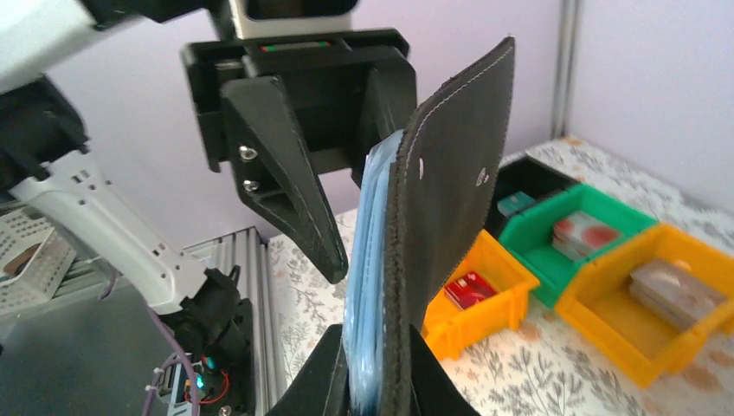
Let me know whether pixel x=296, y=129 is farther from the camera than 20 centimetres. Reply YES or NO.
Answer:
NO.
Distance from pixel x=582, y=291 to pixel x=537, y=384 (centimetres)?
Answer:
Roughly 12.6 centimetres.
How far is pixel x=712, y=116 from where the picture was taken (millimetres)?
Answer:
Roughly 547 millimetres.
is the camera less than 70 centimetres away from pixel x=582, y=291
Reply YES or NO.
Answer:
YES.
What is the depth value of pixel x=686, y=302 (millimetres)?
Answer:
Roughly 433 millimetres.
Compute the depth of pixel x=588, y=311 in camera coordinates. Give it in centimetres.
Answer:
Roughly 43.2 centimetres.
